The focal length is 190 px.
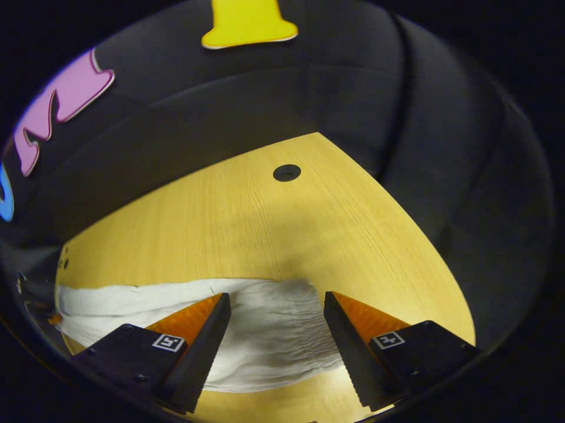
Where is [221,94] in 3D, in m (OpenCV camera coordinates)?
(-0.120, -0.273, 0.300)

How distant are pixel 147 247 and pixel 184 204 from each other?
0.401 ft

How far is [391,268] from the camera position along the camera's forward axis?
0.189 metres

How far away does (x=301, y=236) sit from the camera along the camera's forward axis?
9.60 inches

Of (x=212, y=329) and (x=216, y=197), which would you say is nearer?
(x=212, y=329)

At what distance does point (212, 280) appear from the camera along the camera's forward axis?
0.686ft

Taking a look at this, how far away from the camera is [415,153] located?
429mm

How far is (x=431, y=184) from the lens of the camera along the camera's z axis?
1.457 feet

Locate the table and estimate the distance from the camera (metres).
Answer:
(249, 229), 0.267 metres

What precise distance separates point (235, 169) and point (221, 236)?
189 mm

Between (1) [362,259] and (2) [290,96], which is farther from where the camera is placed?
(2) [290,96]

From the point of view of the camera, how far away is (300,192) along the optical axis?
30.3 centimetres

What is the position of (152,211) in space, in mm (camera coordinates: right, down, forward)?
(-289, -3, 349)

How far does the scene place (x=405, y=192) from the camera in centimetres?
54.3

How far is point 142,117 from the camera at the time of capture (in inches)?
10.73

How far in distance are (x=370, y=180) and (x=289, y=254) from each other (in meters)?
0.200

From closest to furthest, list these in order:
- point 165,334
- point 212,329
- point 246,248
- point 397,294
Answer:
point 165,334, point 212,329, point 397,294, point 246,248

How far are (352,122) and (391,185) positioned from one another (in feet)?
0.943

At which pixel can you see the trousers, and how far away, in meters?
[143,302], 0.191 meters
